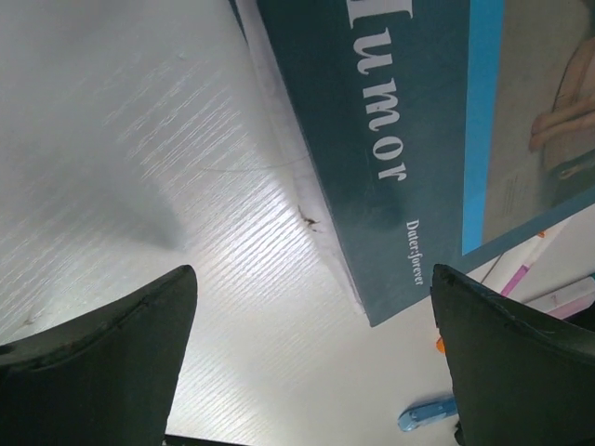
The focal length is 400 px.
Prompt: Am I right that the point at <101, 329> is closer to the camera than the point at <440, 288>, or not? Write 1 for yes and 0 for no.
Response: 1

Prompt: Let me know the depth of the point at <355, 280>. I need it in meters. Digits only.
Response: 0.163

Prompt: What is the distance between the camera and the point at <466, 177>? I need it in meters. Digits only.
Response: 0.145

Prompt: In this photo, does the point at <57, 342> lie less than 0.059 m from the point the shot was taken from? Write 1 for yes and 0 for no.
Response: 0

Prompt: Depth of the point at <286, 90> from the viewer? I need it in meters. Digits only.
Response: 0.099

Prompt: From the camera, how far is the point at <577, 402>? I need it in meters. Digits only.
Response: 0.063

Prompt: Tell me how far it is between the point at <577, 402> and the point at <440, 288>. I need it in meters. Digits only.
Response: 0.073

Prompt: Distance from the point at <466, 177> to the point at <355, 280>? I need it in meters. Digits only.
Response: 0.059

